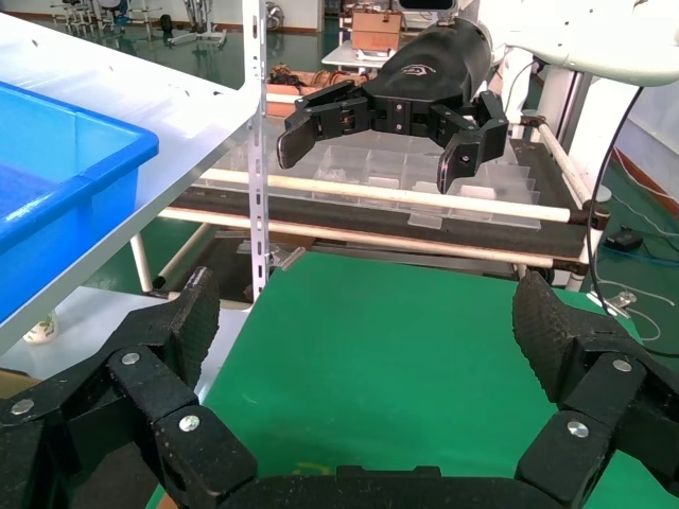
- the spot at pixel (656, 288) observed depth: 2386 millimeters
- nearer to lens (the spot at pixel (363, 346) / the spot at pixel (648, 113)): the spot at pixel (363, 346)
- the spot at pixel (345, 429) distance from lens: 545 millimeters
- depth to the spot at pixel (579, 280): 1022 millimeters
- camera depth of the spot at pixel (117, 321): 877 millimeters
